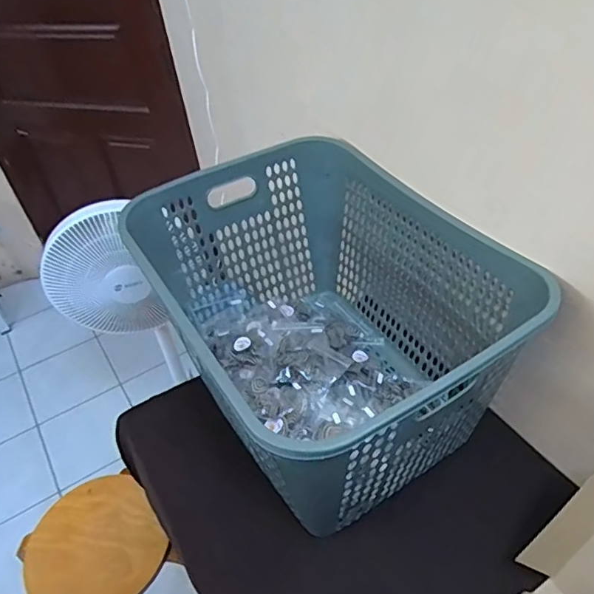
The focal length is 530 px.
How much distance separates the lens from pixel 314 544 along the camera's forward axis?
845 mm

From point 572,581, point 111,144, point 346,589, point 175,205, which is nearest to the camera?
point 572,581

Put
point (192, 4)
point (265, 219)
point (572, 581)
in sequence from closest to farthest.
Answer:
point (572, 581), point (265, 219), point (192, 4)

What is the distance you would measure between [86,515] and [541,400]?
0.97m

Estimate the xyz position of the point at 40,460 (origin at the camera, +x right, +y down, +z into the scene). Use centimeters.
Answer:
(-87.5, 55.9, 184.3)

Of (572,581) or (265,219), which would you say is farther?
(265,219)

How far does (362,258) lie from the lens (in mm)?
1036

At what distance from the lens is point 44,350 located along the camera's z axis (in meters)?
2.18

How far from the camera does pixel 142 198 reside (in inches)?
33.89

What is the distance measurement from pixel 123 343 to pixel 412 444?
1.59m

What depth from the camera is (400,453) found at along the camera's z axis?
0.64m

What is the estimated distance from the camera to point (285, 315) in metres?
1.04

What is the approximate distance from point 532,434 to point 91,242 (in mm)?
889

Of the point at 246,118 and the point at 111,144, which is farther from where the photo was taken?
the point at 111,144

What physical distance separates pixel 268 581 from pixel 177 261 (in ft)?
1.81

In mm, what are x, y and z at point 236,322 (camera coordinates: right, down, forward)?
(-112, 48, 995)

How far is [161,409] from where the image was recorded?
3.210 ft

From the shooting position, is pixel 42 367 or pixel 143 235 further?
pixel 42 367

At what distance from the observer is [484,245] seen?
0.76m

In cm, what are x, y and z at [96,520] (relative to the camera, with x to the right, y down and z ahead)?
(-43.4, 48.5, 116.7)

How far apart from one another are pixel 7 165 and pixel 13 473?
3.912ft

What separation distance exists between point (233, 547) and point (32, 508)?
115.0 centimetres

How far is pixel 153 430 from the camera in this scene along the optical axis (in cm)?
98.2
